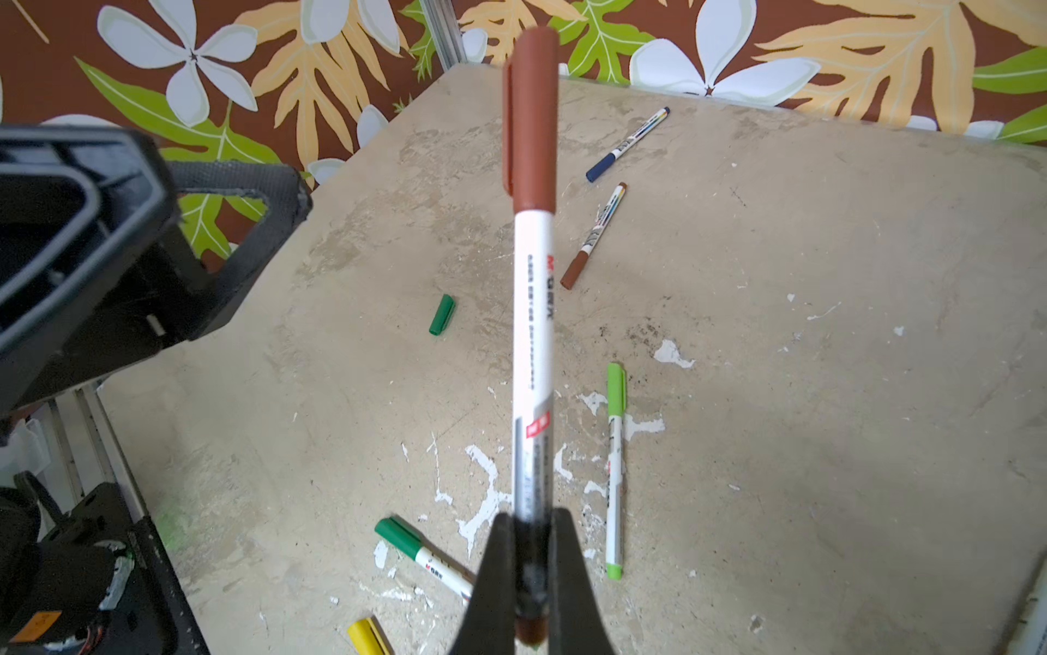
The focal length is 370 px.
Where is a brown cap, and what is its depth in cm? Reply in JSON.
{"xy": [529, 73], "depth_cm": 8.8}
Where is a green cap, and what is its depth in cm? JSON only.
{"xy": [616, 374], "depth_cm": 29.9}
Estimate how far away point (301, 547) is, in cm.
30.1
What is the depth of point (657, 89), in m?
0.529
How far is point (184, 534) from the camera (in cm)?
33.0
